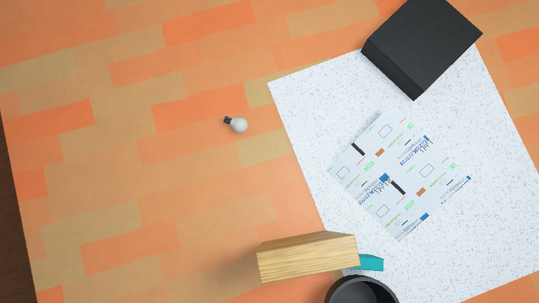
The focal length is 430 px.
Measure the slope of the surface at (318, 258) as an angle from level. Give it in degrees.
Roughly 0°
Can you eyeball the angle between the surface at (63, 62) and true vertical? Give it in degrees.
Roughly 90°
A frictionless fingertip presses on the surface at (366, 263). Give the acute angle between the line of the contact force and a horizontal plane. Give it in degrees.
Roughly 90°
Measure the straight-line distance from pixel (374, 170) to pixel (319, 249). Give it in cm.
Roughly 27 cm
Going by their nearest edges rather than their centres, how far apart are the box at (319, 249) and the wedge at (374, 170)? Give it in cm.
Roughly 7 cm
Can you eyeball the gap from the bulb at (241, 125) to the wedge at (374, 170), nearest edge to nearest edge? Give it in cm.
Roughly 14 cm
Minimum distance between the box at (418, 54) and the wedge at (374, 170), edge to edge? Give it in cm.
Roughly 5 cm
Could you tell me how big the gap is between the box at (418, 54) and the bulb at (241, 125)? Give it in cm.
Roughly 22 cm
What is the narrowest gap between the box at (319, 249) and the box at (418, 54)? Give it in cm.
Roughly 25 cm
